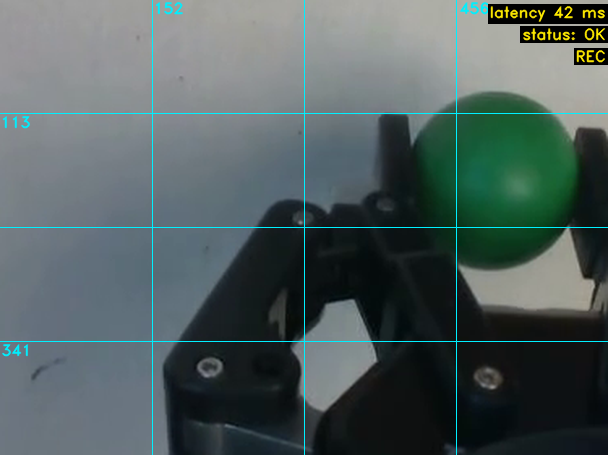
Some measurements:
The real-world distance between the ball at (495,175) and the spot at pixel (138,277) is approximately 7.0 inches.
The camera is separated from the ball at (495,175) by 7.7 inches.
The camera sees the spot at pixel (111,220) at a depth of 13.0 inches.
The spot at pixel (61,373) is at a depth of 14.3 inches.
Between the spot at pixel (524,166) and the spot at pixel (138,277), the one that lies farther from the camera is the spot at pixel (138,277).
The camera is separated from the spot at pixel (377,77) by 12.1 inches.
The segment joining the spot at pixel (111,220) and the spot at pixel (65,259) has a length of 0.9 inches.
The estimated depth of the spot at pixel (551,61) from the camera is 12.1 inches.
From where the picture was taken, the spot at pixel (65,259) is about 13.3 inches away.
